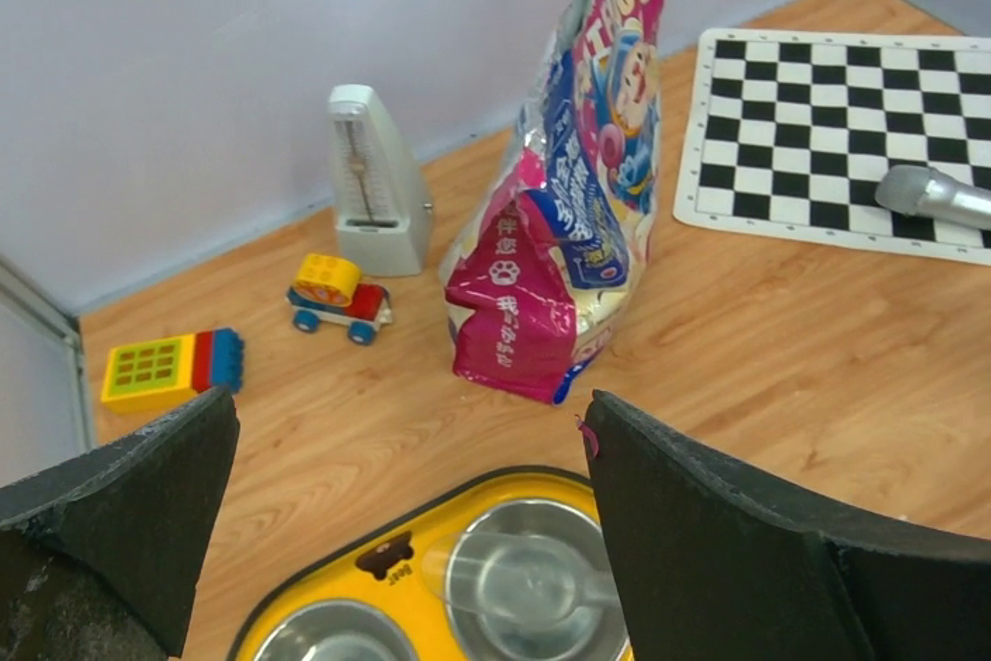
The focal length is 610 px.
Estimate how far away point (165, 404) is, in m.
0.631
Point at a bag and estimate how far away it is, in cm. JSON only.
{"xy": [546, 259], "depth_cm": 41.7}
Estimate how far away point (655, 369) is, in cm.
57.1
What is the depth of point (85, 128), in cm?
58.5
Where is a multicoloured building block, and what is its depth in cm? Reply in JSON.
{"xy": [160, 371], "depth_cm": 62.2}
